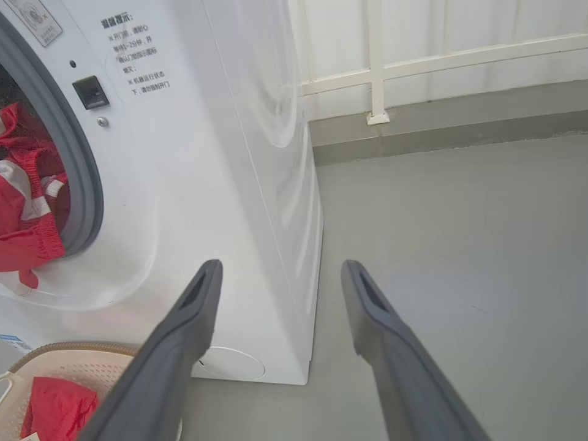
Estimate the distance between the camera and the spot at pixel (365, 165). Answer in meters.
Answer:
roughly 0.919 meters
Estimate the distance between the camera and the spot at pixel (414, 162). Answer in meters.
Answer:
roughly 0.874 meters
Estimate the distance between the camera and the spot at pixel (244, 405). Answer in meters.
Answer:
roughly 0.421 meters
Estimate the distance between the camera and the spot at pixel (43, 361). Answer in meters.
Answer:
roughly 0.426 meters
